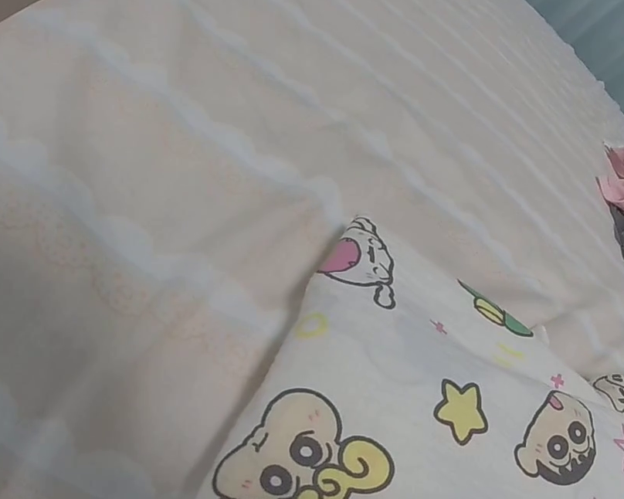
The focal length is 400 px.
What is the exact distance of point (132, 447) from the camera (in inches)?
4.54

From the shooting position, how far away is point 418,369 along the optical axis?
4.96 inches

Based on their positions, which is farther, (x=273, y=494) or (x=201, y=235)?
(x=201, y=235)

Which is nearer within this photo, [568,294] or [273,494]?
[273,494]

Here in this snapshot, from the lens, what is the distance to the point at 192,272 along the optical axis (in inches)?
6.48

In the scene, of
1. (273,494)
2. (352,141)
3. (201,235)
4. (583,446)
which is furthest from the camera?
(352,141)

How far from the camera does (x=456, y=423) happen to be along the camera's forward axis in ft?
0.380

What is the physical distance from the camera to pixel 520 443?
11.9cm

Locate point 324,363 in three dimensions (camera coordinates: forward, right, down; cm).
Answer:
(12.5, 0.3, 3.5)

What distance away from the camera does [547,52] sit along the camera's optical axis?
2.405 feet

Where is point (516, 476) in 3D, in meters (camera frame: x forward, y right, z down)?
(0.112, 0.070, 0.078)

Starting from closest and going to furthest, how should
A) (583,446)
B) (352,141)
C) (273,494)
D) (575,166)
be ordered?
(273,494) → (583,446) → (352,141) → (575,166)

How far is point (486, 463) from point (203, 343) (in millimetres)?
110

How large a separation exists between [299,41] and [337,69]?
0.035m

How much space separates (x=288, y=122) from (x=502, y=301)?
17.0cm

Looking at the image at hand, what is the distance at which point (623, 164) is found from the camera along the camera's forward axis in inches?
22.13

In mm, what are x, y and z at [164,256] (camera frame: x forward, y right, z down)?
(164, -58, 1)

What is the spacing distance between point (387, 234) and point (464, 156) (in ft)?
0.554

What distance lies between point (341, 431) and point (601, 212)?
48.4 cm

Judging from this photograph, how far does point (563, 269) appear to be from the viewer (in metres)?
0.301

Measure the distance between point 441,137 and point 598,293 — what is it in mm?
205

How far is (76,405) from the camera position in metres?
0.117

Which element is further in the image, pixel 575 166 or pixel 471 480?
pixel 575 166
